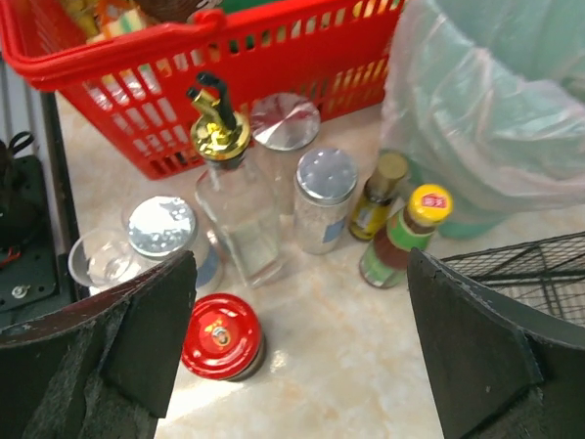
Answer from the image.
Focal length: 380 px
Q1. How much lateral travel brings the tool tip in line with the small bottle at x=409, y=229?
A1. Right: 85 mm.

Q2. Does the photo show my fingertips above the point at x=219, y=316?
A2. Yes.

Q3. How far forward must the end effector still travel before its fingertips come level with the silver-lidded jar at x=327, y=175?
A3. 168 mm.

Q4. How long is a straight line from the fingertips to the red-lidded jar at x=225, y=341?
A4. 182 mm.

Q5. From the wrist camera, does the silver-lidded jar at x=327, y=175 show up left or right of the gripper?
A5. Right.

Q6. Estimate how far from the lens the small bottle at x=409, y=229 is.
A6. 322 mm.

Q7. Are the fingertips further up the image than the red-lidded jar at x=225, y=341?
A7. Yes.

